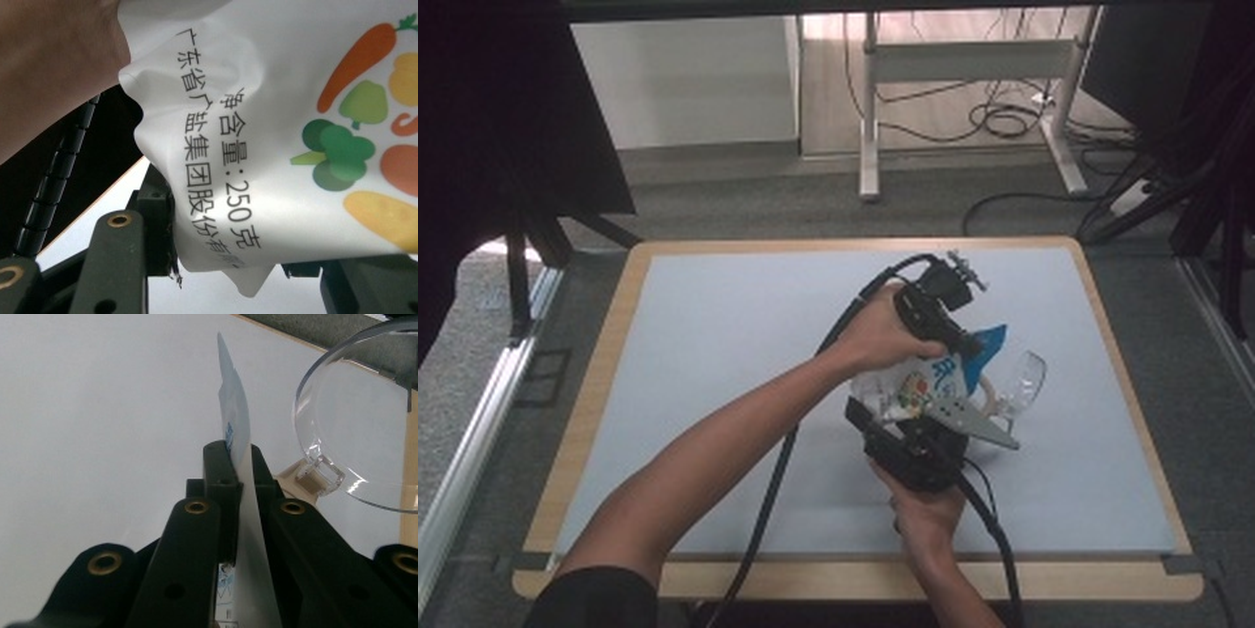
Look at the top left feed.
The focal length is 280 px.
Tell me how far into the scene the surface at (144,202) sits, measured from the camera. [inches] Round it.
roughly 3 inches
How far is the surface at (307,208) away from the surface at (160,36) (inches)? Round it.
roughly 3 inches
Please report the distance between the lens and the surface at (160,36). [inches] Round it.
roughly 4 inches
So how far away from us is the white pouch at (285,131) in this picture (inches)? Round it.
roughly 3 inches
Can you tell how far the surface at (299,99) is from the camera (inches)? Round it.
roughly 3 inches
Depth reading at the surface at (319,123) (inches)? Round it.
roughly 3 inches
